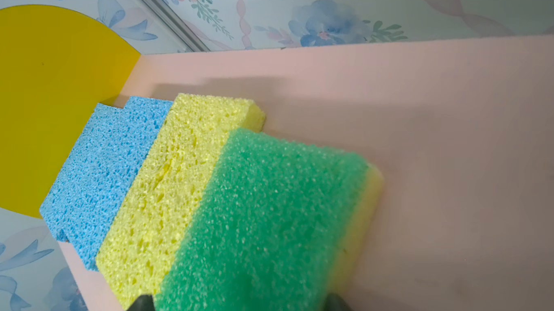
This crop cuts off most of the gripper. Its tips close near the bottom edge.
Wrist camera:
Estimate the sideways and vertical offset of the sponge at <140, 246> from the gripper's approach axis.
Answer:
5 cm to the left / 3 cm down
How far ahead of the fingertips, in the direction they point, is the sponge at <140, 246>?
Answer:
approx. 6 cm
